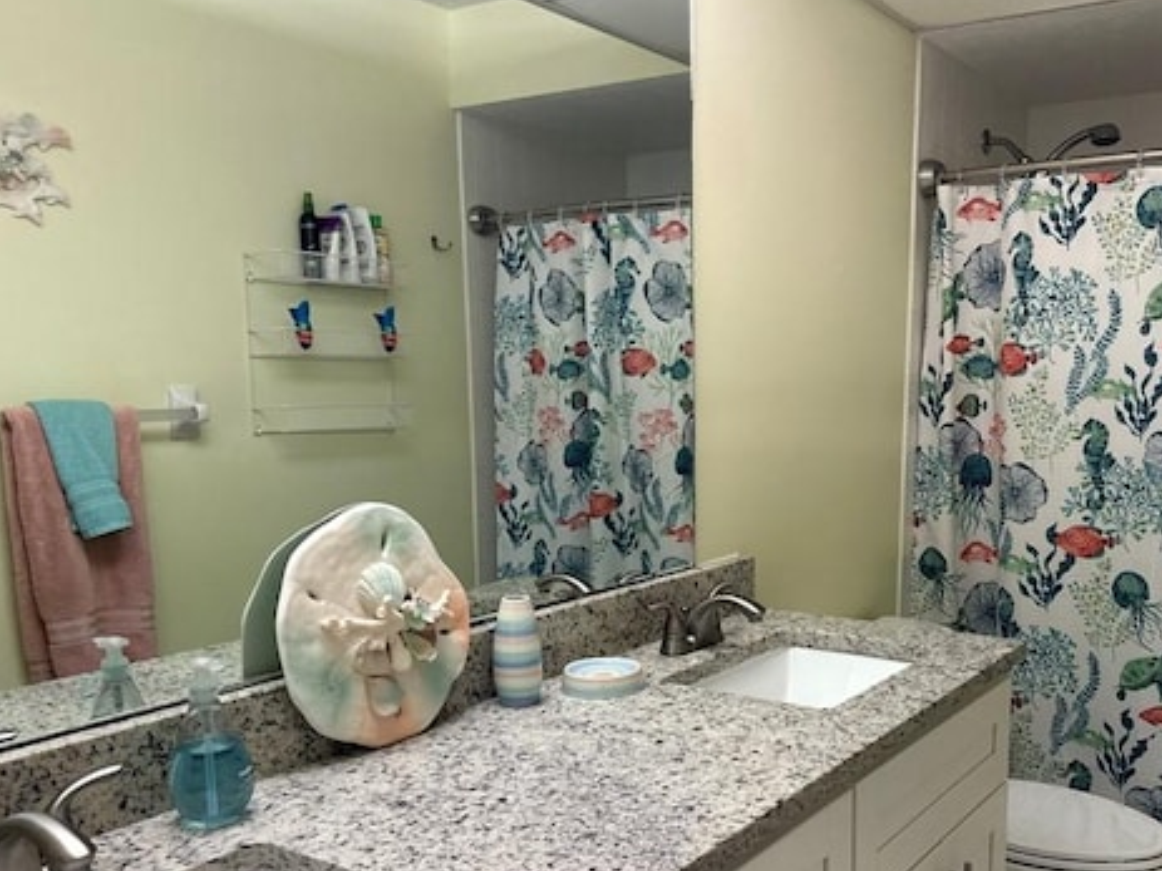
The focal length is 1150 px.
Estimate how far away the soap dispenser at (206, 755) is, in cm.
112.9
